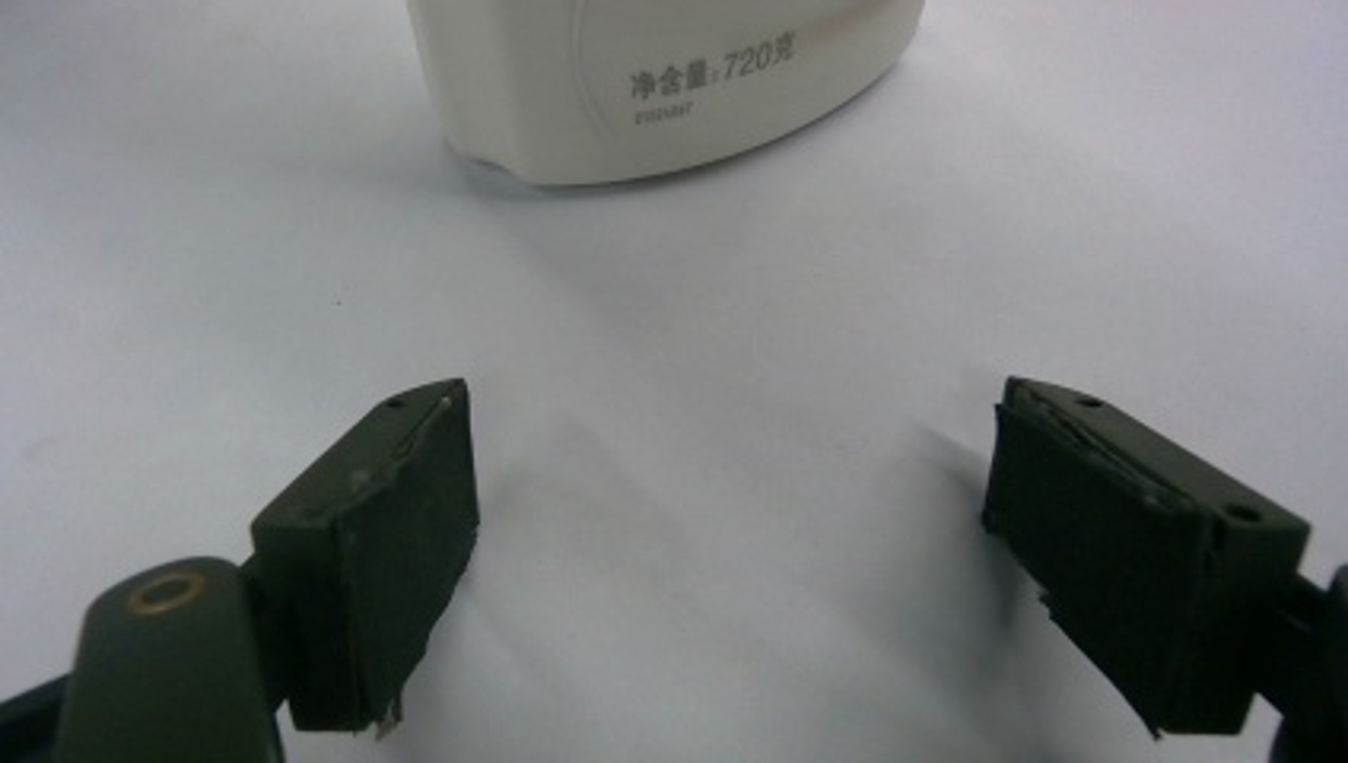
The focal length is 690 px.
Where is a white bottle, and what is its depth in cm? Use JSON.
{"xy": [596, 90], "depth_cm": 11.2}
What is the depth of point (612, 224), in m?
0.130
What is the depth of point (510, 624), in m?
0.097
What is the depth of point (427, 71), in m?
0.119
